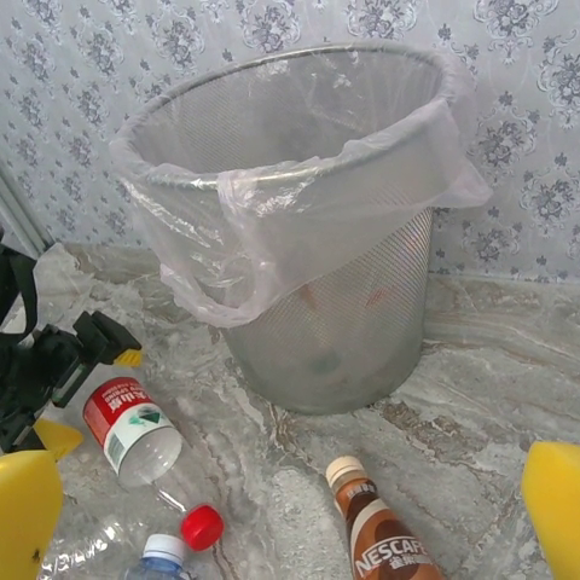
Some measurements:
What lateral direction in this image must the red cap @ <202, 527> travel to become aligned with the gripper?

right

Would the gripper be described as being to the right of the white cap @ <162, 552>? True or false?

true

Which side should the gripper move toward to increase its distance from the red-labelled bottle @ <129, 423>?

right

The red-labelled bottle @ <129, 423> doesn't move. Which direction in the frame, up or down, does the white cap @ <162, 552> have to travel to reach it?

up

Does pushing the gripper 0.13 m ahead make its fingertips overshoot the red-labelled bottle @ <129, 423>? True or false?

false

